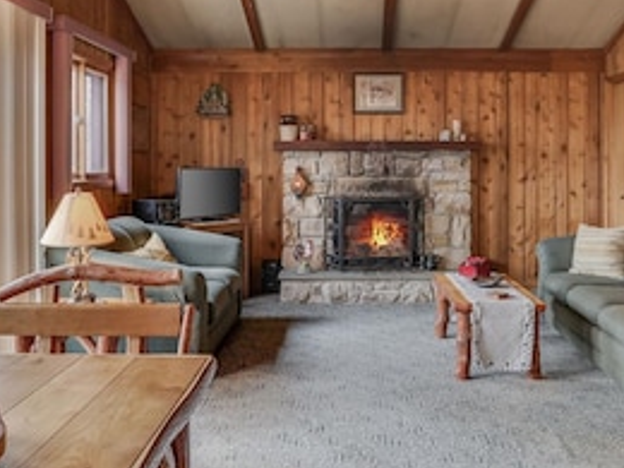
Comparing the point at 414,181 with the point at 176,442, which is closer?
the point at 176,442

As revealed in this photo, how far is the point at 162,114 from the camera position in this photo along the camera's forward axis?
263 inches

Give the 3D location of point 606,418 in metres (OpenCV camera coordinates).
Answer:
(1.42, 0.87, 3.15)

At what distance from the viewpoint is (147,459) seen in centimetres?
116

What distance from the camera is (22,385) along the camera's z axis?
153cm

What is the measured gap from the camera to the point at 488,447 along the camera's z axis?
2.88m

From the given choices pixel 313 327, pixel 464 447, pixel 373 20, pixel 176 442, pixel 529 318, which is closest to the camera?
pixel 176 442

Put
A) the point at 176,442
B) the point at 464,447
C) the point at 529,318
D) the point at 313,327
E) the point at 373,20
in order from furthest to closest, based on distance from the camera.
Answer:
the point at 373,20 → the point at 313,327 → the point at 529,318 → the point at 464,447 → the point at 176,442

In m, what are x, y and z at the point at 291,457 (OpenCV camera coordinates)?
(-0.07, 0.91, 2.84)

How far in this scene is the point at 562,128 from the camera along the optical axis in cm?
648

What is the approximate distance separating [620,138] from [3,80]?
5.26m

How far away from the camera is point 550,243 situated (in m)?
5.10

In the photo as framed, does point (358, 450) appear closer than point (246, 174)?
Yes

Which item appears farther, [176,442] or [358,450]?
[358,450]

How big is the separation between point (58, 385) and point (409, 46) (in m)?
5.58

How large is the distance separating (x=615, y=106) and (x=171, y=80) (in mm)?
4427

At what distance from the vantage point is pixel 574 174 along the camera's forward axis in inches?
256

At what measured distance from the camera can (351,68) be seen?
21.3ft

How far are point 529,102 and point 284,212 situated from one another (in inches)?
107

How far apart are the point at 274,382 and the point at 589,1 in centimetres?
427

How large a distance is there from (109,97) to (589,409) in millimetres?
4468

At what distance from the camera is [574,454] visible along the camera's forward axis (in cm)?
280

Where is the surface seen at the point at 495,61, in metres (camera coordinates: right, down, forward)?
(1.87, -1.76, 6.40)
